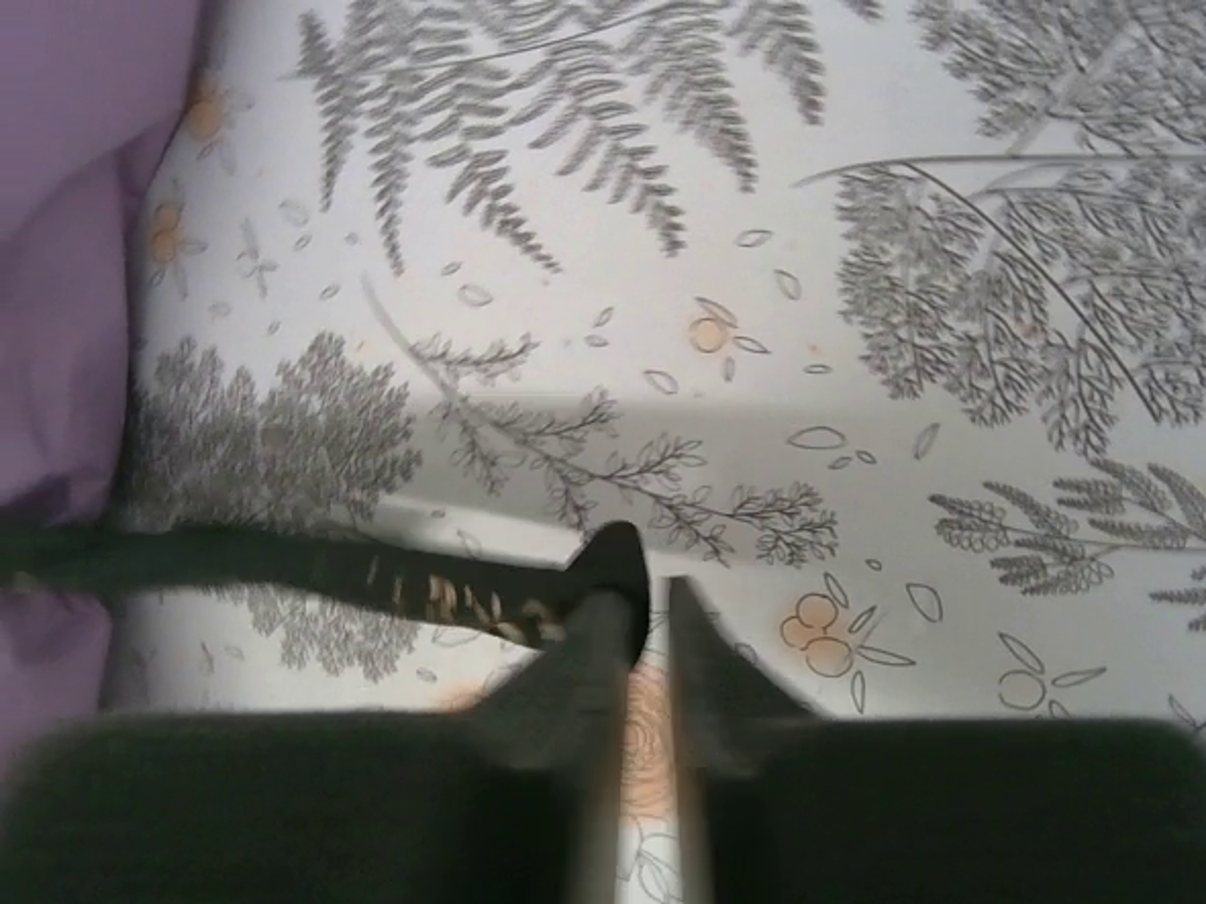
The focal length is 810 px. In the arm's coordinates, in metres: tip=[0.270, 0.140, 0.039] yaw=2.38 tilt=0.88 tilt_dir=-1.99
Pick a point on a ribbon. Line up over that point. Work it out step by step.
Ribbon: at (307, 562)
Spot straight below the gripper: (697, 567)
Offset right in the picture ≈ -0.105 m
Offset up in the picture ≈ -0.004 m
Picture right, in the arm's axes = (cos(yaw), sin(yaw)) = (cos(2.38), sin(2.38)) = (-0.724, 0.690)
Picture up, in the arm's axes = (-sin(yaw), cos(yaw)) = (-0.690, -0.724)
Move = offset right · picture right + offset up · picture up = -0.105 · (-0.724, 0.690) + (-0.004) · (-0.690, -0.724) = (0.079, -0.070) m
Target = tip + move = (0.270, 0.140) + (0.079, -0.070) = (0.349, 0.070) m
Length of the move = √(0.079² + (-0.070)²) = 0.106 m
Lined up already (within 0.02 m)? 0.106 ≥ 0.02, so no
